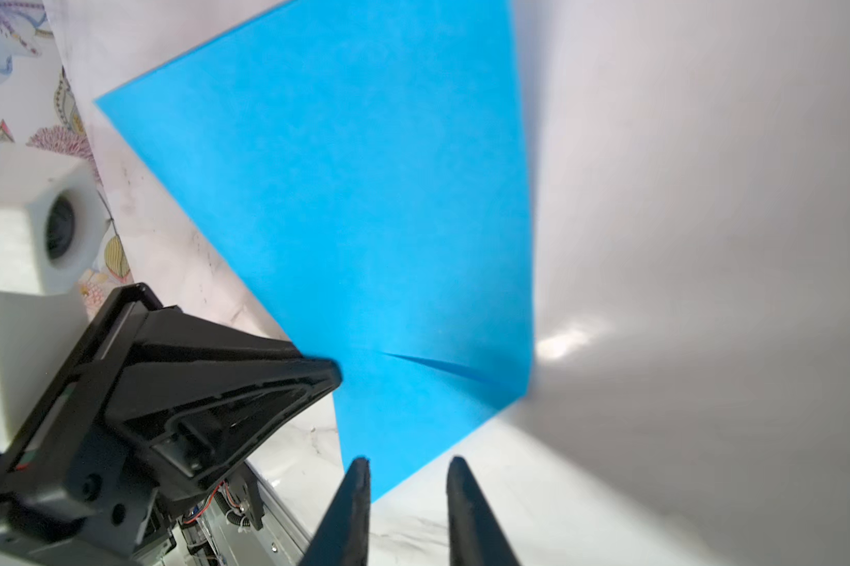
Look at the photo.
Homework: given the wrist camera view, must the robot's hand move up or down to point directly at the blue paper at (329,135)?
up
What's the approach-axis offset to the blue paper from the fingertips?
about 0.03 m
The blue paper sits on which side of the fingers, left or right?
left
